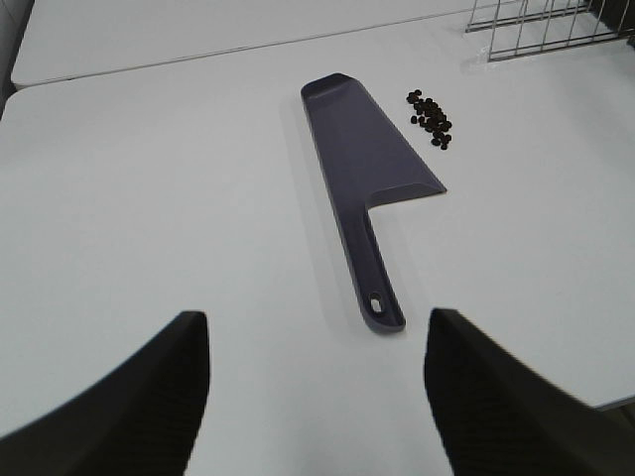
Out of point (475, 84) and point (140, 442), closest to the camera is point (140, 442).
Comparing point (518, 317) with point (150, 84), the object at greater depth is point (150, 84).
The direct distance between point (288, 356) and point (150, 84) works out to 43.4cm.
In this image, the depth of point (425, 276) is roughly 43.1cm.
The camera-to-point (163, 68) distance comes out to 67.5cm.
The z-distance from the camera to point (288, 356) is 39.0cm.
